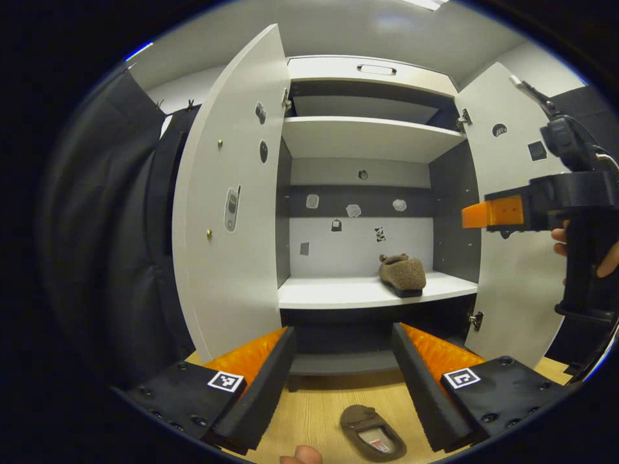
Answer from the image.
[request] I'm trying to tell which is farther from the camera, pixel (322, 223) or pixel (187, 241).
[reply] Pixel (322, 223)
[request] Is the separation between pixel (300, 152) and the camera under 28 cm?
[reply] No
[request] From the viewpoint of this shot, is pixel (256, 93) under 70 cm away?
[reply] Yes
